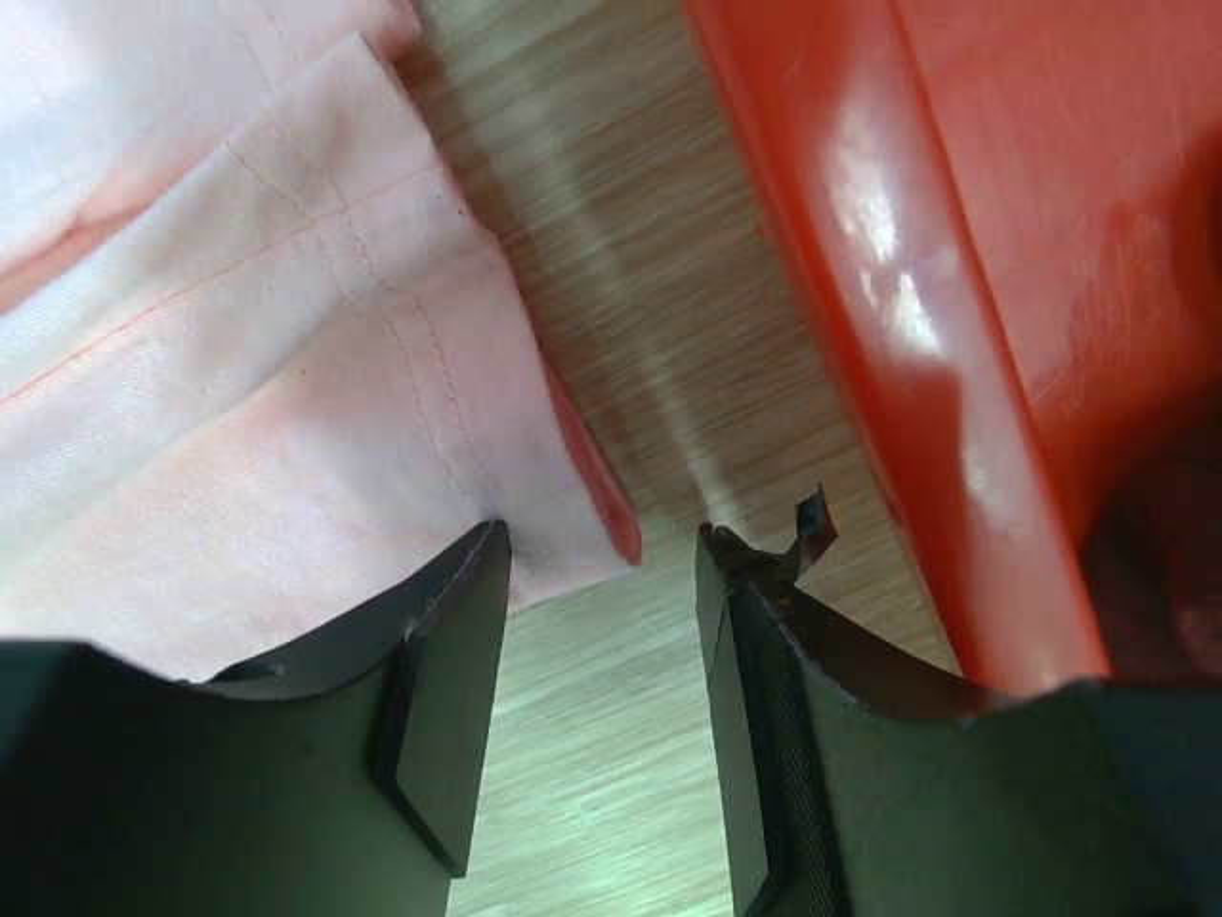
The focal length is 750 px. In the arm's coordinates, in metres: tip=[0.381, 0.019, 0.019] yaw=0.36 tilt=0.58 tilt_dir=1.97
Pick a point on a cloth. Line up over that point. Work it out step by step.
Cloth: pixel (277, 386)
Going straight down, the gripper lands at: (599, 548)
Offset right in the picture ≈ -0.061 m
Offset up in the picture ≈ 0.033 m
Picture right, in the arm's axes = (cos(yaw), sin(yaw)) = (cos(0.36), sin(0.36)) = (0.936, 0.352)
Picture up, in the arm's axes = (-sin(yaw), cos(yaw)) = (-0.352, 0.936)
Move = offset right · picture right + offset up · picture up = -0.061 · (0.936, 0.352) + 0.033 · (-0.352, 0.936) = (-0.069, 0.009) m
New position = tip + move = (0.381, 0.019) + (-0.069, 0.009) = (0.312, 0.028) m
Length of the move = √((-0.069)² + 0.009²) = 0.070 m
Lined up already (within 0.02 m)? 0.070 ≥ 0.02, so no
